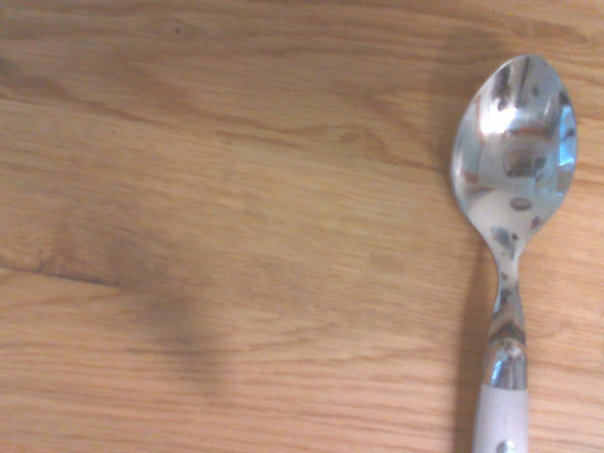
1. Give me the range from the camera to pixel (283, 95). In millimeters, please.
Measured from the camera, pixel (283, 95) is 173 mm away.
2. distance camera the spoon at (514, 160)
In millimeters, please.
The spoon at (514, 160) sits 160 mm from the camera.
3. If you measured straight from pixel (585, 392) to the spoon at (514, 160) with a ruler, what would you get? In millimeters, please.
Measured point to point, pixel (585, 392) and the spoon at (514, 160) are 73 mm apart.
